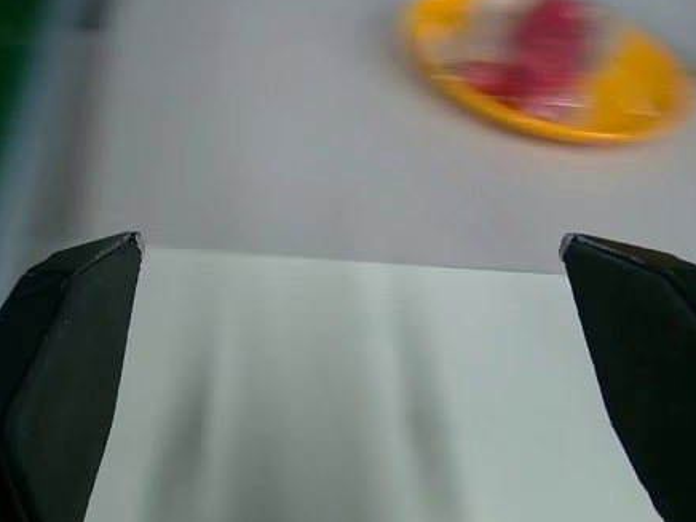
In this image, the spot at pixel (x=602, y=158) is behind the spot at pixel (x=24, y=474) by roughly three hundred nine millimetres.
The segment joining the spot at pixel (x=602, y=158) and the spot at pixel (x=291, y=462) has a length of two hundred fifty-nine millimetres.
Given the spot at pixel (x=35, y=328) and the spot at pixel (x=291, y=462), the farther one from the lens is the spot at pixel (x=291, y=462).
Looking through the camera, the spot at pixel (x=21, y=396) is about sixty millimetres away.
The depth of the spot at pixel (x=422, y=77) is three hundred ninety-six millimetres.
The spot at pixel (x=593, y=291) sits ninety-nine millimetres from the camera.
